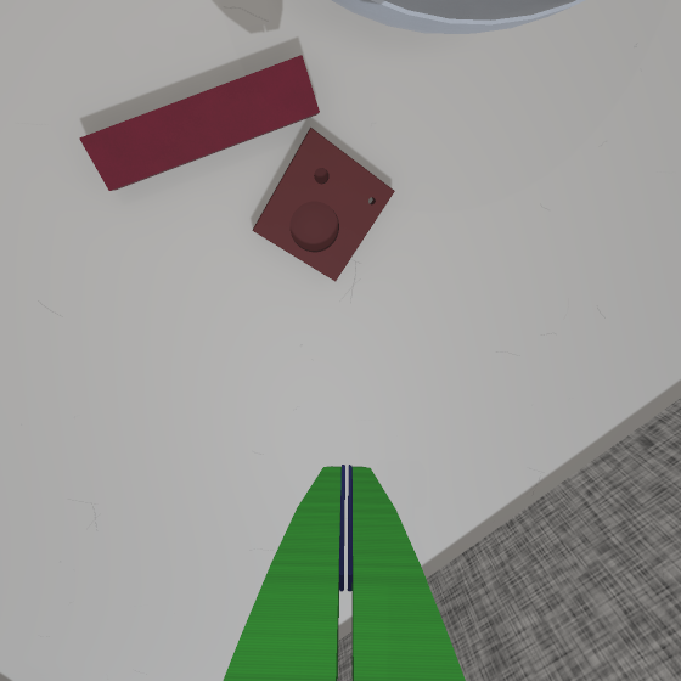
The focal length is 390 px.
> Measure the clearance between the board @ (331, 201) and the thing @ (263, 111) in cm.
0.5
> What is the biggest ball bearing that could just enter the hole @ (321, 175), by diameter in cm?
0.9
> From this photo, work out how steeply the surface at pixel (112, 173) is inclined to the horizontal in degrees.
0
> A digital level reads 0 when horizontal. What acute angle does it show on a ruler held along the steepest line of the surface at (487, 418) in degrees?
0
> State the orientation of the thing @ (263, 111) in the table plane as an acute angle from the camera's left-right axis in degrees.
19
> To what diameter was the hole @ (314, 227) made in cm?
3.2
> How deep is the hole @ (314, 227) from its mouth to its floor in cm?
0.5
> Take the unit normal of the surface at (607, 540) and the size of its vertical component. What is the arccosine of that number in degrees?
90
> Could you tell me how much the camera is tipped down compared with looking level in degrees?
64
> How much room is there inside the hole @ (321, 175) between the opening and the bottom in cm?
0.5
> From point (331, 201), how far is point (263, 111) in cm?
6.3
